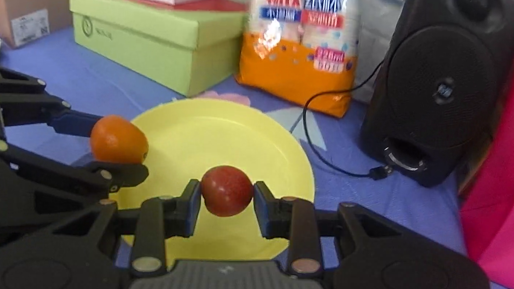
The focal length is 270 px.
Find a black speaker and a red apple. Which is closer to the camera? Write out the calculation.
Black speaker: at (442, 76), depth ≈ 18.5 cm
Red apple: at (226, 188), depth ≈ 12.6 cm
Comparison: 12.6 < 18.5
Closer to the camera: red apple
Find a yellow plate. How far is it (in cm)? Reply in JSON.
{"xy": [193, 135], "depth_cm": 27.8}
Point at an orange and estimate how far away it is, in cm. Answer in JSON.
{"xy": [116, 141], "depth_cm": 18.4}
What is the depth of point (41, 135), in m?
0.252
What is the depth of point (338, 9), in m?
0.265
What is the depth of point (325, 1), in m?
0.267
